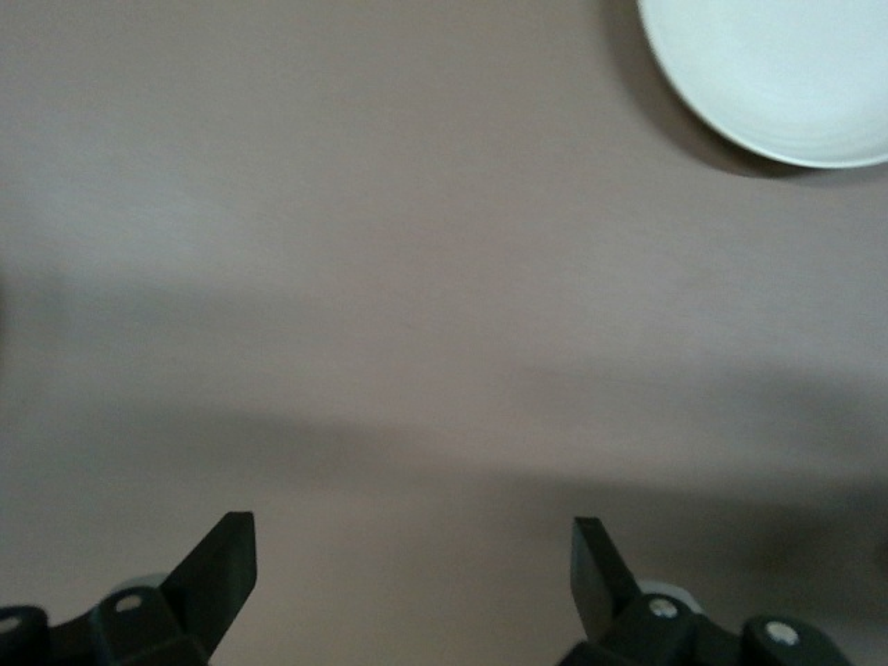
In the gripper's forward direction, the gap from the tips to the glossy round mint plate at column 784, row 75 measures 13.5 cm.
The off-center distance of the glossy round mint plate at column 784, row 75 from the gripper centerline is 18.8 cm to the right.
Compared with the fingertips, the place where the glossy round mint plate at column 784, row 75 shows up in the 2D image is higher.
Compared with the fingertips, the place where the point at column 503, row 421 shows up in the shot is higher.
